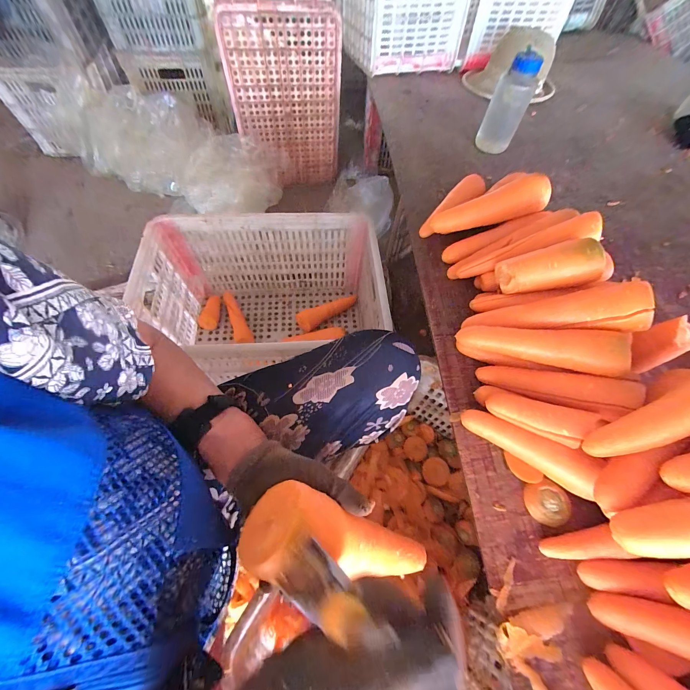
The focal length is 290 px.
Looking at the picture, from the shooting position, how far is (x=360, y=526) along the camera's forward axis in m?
0.294

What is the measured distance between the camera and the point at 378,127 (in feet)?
3.471

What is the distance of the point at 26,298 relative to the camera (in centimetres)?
18.8

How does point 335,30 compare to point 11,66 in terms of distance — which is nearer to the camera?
point 335,30

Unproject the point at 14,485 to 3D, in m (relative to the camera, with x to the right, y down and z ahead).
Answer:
(-0.179, 0.076, 0.160)

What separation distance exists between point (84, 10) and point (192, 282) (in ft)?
3.157

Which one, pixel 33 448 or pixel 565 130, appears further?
pixel 565 130

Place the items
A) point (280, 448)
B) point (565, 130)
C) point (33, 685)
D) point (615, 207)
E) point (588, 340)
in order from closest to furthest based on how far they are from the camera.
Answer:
1. point (33, 685)
2. point (280, 448)
3. point (588, 340)
4. point (615, 207)
5. point (565, 130)

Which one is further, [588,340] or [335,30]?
[335,30]

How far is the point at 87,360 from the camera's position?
8.83 inches

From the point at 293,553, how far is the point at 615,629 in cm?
35.6

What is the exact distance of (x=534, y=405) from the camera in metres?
0.367

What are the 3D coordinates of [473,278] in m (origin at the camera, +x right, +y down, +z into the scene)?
(0.227, -0.117, 0.521)

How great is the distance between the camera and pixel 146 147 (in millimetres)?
991

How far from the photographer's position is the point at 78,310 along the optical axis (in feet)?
0.737

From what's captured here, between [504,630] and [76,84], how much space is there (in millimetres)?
1670

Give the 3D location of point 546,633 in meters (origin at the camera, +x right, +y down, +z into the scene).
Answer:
(0.214, 0.307, 0.314)

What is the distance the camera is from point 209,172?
979 millimetres

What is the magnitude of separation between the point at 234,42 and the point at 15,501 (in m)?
1.122

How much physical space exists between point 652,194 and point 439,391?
26.95 inches

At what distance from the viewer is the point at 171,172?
1028mm

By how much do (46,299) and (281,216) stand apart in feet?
1.850

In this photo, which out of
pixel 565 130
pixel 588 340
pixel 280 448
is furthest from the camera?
pixel 565 130
